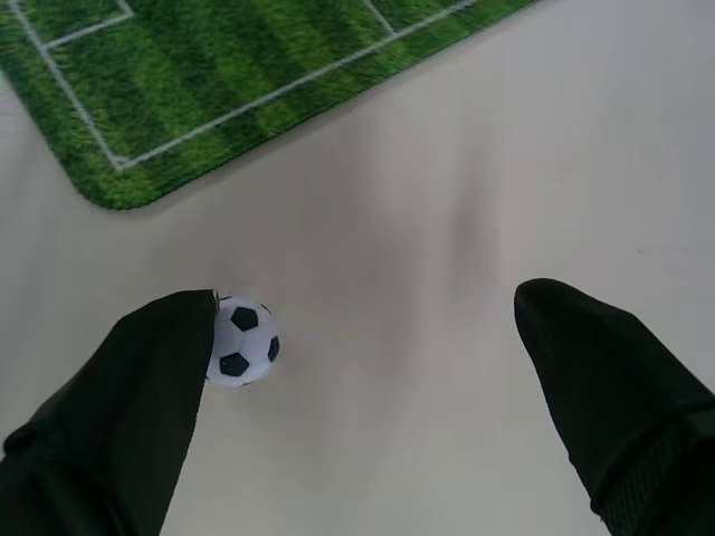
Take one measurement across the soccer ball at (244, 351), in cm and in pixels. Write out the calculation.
Actual size ≈ 2.0 cm
Edges: (239, 387), (252, 302)
Size in the image = √((252 - 239)² + (387 - 302)²) = 86 px
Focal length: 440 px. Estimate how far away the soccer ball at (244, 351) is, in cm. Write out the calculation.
Distance from the camera = focal length · actual size / size in the image = 440 · 2.0 / 86 = 10.2 cm
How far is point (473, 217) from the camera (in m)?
0.147
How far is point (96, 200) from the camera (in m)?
0.125
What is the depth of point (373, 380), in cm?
12.6
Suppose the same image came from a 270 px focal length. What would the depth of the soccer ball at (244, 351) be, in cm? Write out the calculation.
Distance from the camera = focal length · actual size / size in the image = 270 · 2.0 / 86 = 6.3 cm
